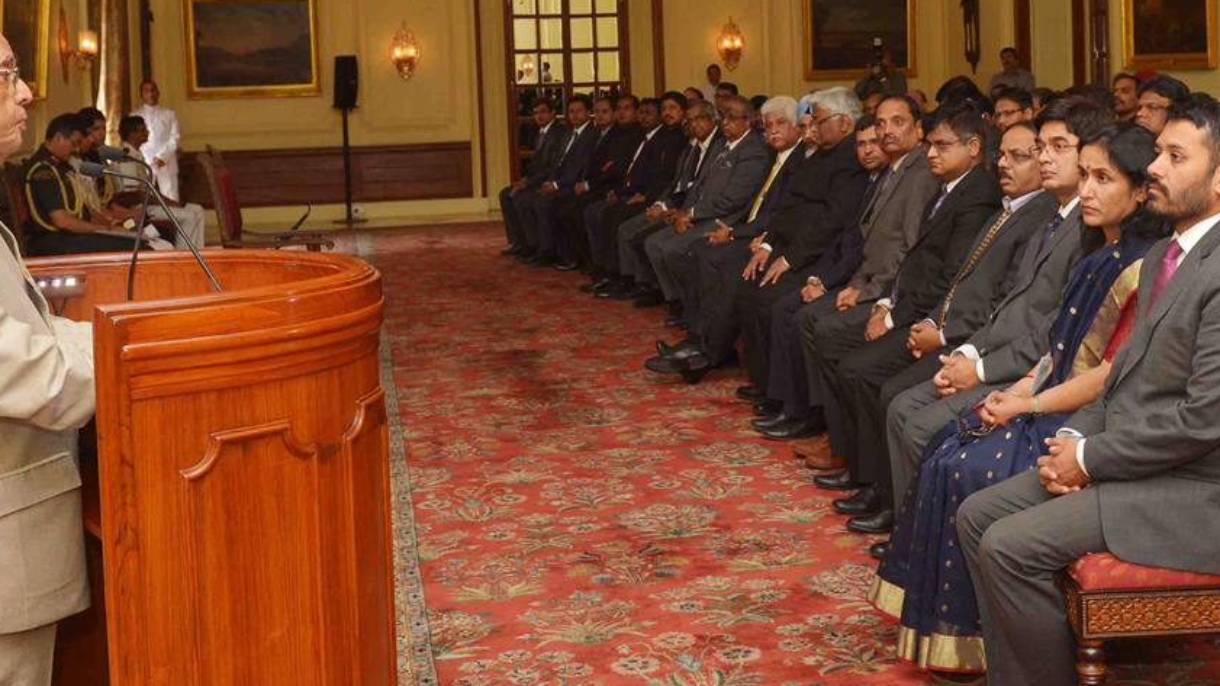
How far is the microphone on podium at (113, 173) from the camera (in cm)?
257.4
